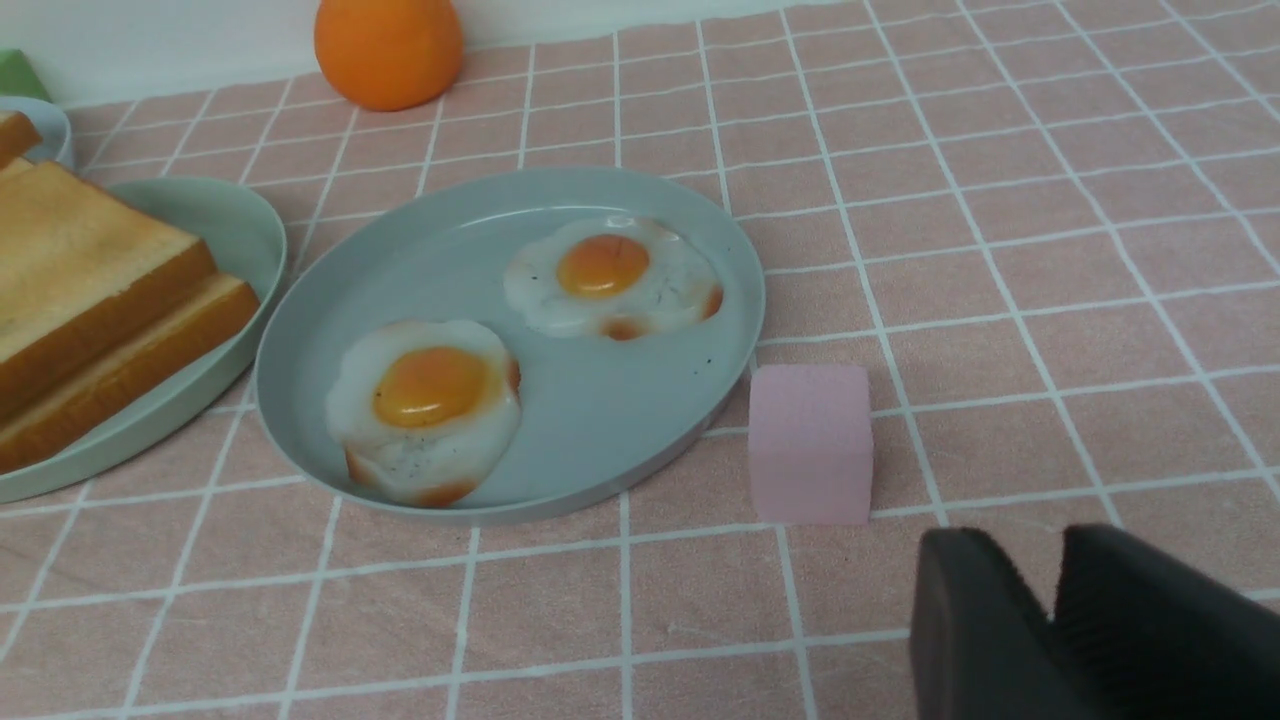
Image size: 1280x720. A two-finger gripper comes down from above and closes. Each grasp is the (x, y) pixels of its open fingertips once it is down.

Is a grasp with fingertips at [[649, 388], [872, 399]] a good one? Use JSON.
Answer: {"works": false, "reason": "slips"}

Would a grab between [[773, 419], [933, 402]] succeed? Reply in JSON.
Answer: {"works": false, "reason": "finger_hits_object"}

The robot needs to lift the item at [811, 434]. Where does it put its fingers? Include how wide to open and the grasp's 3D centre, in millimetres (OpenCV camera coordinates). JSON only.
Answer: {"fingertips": [[718, 468], [904, 469]], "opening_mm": 56, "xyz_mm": [46, 28, 276]}

